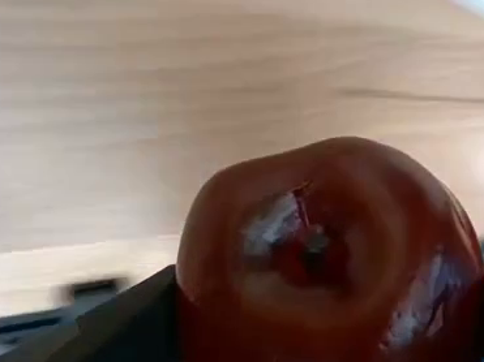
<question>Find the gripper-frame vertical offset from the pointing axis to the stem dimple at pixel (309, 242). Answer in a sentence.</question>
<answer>Go 2.0 cm up.</answer>
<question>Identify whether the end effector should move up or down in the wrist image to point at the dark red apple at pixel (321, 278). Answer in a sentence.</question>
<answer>The answer is up.</answer>
